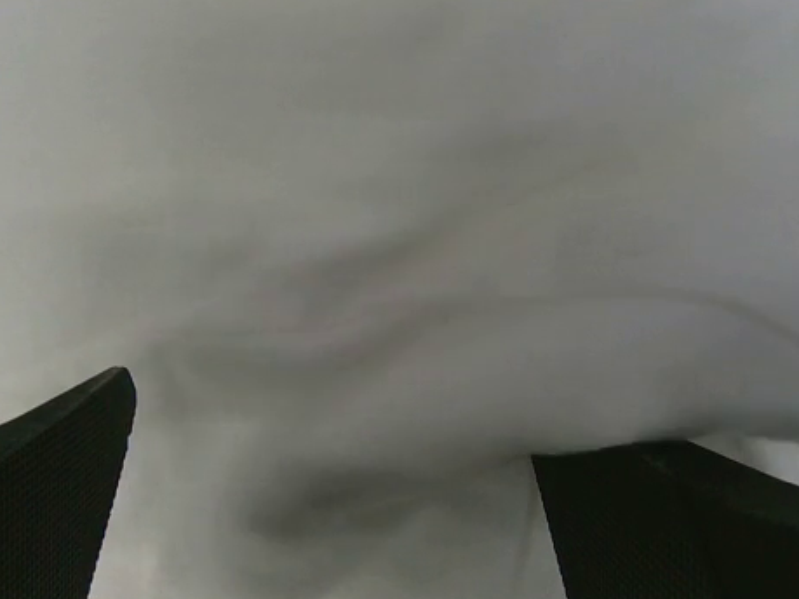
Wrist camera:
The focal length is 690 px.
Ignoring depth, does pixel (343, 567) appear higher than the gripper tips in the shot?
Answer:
No
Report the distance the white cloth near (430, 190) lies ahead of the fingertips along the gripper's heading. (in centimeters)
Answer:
3 cm
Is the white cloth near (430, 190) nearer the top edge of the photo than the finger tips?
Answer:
Yes
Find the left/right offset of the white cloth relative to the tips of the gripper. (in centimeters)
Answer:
Right: 2 cm
